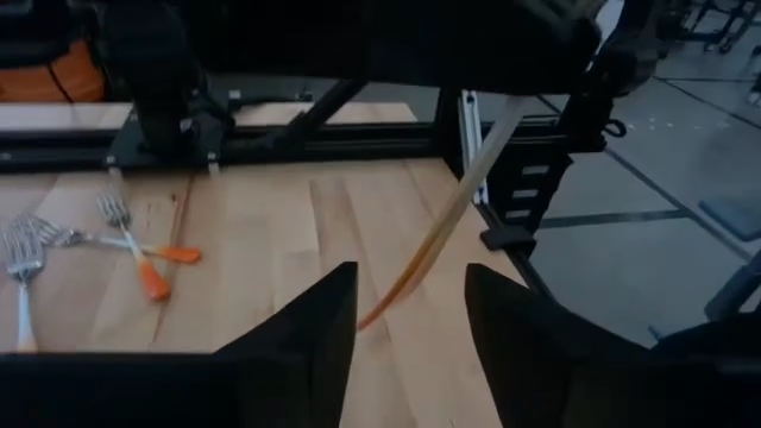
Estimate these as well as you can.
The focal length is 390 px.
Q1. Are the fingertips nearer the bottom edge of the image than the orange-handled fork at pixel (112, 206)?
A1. Yes

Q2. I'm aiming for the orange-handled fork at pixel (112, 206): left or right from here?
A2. Left

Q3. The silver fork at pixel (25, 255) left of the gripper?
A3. Yes

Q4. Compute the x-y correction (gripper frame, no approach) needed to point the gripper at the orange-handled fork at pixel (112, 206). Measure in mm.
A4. Left 298 millimeters and down 71 millimeters

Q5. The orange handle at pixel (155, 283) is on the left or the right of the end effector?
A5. Left

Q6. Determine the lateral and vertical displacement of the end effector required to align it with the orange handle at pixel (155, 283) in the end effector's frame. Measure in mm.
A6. Left 209 millimeters and down 112 millimeters

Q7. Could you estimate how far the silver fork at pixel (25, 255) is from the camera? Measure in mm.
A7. Roughly 343 millimeters

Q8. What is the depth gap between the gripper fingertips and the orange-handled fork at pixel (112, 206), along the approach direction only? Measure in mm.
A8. Roughly 287 millimeters

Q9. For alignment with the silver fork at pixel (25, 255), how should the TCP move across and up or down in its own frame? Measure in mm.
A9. Left 333 millimeters and down 93 millimeters

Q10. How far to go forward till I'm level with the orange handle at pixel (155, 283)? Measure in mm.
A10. Roughly 195 millimeters

